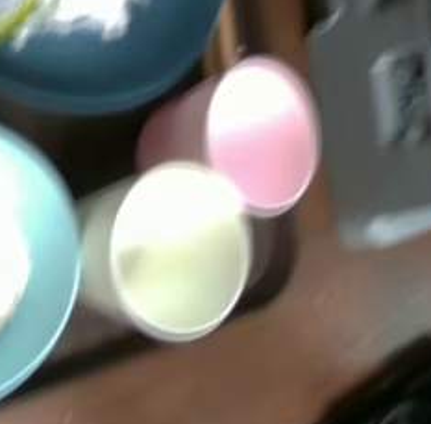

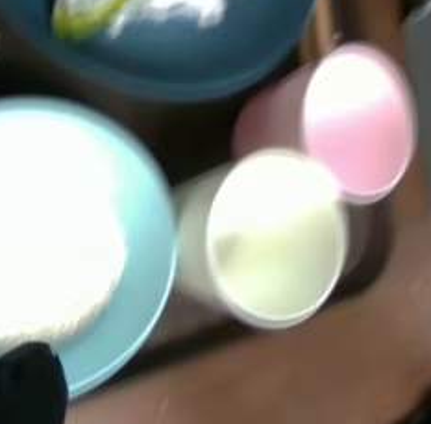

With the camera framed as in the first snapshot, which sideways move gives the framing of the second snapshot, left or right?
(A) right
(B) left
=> B
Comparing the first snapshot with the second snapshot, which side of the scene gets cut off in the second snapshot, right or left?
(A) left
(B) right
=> B
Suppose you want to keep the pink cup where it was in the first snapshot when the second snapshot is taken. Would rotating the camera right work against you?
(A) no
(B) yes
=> A
